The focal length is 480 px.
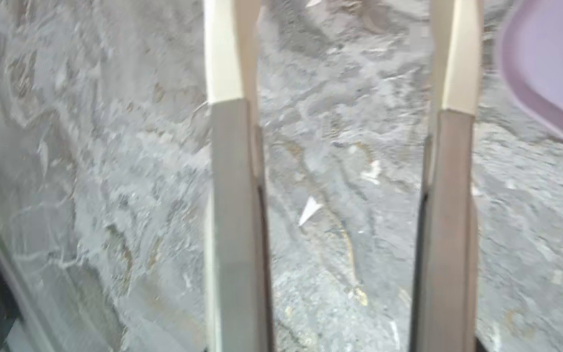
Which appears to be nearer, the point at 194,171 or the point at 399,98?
the point at 399,98

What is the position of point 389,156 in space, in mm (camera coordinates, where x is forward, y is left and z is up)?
(285, -65, 12)

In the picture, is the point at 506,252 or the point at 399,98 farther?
the point at 399,98

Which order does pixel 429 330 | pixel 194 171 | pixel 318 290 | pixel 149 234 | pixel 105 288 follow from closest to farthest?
1. pixel 429 330
2. pixel 318 290
3. pixel 194 171
4. pixel 149 234
5. pixel 105 288

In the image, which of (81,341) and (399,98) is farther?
(81,341)

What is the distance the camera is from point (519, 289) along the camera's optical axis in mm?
240

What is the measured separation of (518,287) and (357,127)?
123 mm

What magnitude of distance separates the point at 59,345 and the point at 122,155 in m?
0.158

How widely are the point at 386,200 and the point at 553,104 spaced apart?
10.6cm

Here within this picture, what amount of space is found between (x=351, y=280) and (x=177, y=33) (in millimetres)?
236

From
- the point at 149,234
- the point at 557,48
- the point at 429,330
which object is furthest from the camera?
the point at 149,234

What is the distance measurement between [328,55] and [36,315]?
0.351m

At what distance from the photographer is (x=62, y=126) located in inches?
19.27

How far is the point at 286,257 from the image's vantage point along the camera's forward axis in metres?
0.326

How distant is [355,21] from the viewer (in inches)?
11.89

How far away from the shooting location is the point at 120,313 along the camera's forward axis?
41.9cm

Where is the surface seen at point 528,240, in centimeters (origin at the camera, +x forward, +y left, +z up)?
(23.8, -12.6, -3.0)

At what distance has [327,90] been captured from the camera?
1.025 ft

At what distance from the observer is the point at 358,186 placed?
0.297 meters

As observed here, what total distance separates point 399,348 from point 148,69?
0.288 meters

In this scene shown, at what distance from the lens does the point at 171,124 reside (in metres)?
0.399

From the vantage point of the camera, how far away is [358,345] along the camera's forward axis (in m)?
0.293

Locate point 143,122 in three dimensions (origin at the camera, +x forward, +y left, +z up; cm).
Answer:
(42.0, 11.2, 4.5)
